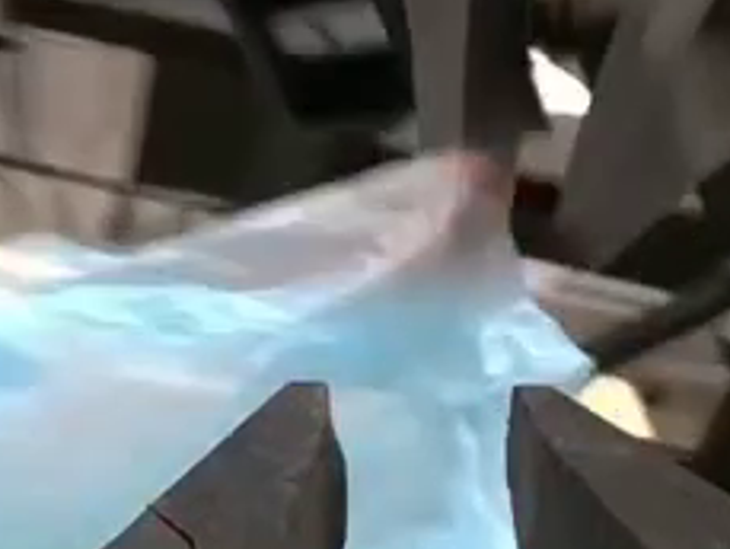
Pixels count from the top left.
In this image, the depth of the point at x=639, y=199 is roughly 16.7 cm.
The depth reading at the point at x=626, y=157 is 17.2 cm.
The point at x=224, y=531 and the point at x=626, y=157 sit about 12.0 cm from each other.
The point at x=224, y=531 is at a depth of 7.1 cm.
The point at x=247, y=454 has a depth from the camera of 8.6 cm.
